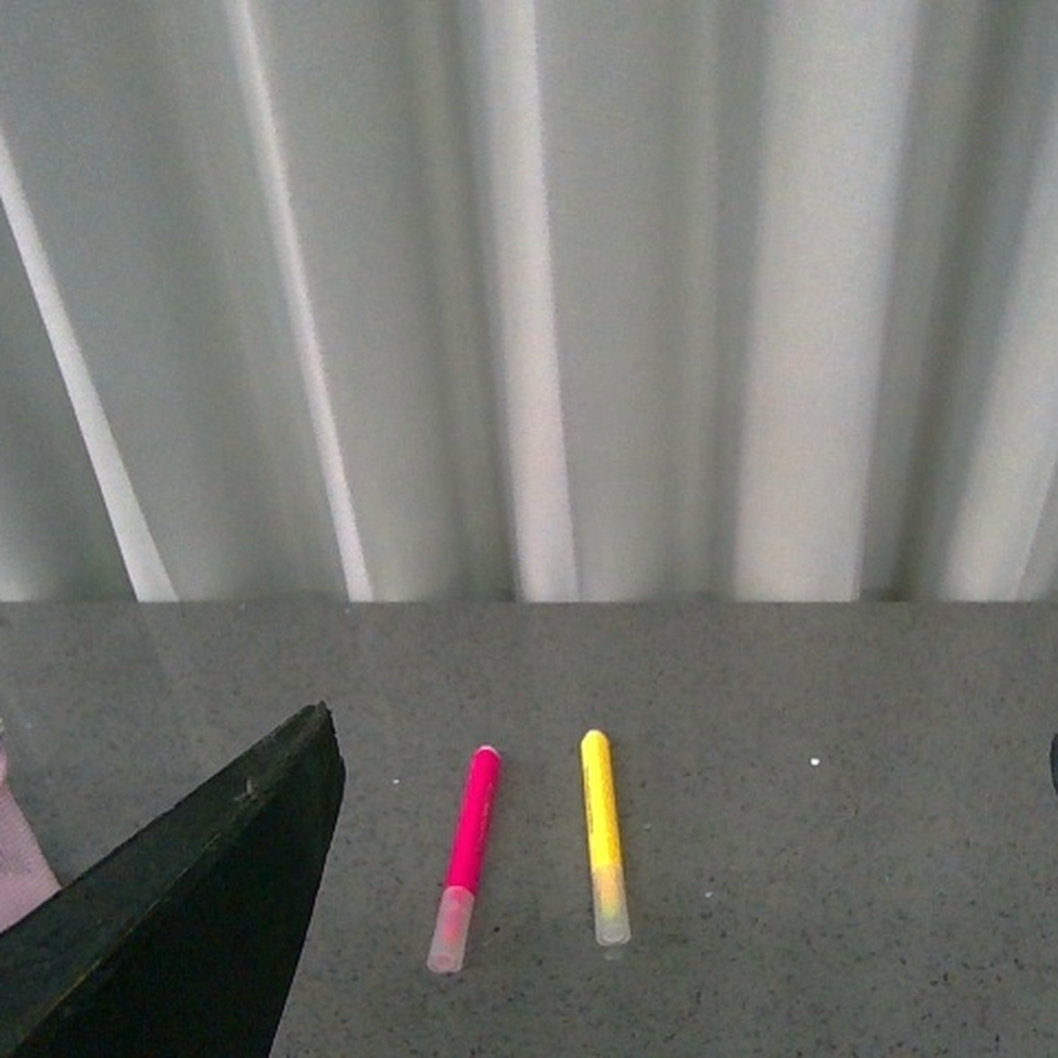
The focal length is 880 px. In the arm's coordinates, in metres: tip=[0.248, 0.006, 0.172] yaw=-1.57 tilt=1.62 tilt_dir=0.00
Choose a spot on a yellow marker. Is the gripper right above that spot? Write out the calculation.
Yellow marker: at (605, 849)
Spot straight below the gripper: below the image
Error right in the image ≈ -0.020 m
Error up in the image ≈ 0.237 m
Image right, in the arm's axes = (cos(yaw), sin(yaw)) = (cos(-1.57), sin(-1.57)) = (0.001, -1.000)
Image up, in the arm's axes = (-sin(yaw), cos(yaw)) = (1.000, 0.001)
Move = error right · image right + error up · image up = -0.020 · (0.001, -1.000) + 0.237 · (1.000, 0.001) = (0.237, 0.020) m
Goal = tip + move = (0.248, 0.006) + (0.237, 0.020) = (0.485, 0.026) m
Distance to move = √(0.237² + 0.020²) = 0.238 m
Lined up (within 0.02 m)? 0.238 ≥ 0.02, so no
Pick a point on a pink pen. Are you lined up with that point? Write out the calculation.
Pink pen: at (463, 876)
Spot straight below the gripper: below the image
Error right in the image ≈ -0.088 m
Error up in the image ≈ 0.223 m
Image right, in the arm's axes = (cos(yaw), sin(yaw)) = (cos(-1.57), sin(-1.57)) = (0.001, -1.000)
Image up, in the arm's axes = (-sin(yaw), cos(yaw)) = (1.000, 0.001)
Move = error right · image right + error up · image up = -0.088 · (0.001, -1.000) + 0.223 · (1.000, 0.001) = (0.223, 0.088) m
Goal = tip + move = (0.248, 0.006) + (0.223, 0.088) = (0.471, 0.094) m
Distance to move = √(0.223² + 0.088²) = 0.240 m
Lined up (within 0.02 m)? 0.240 ≥ 0.02, so no
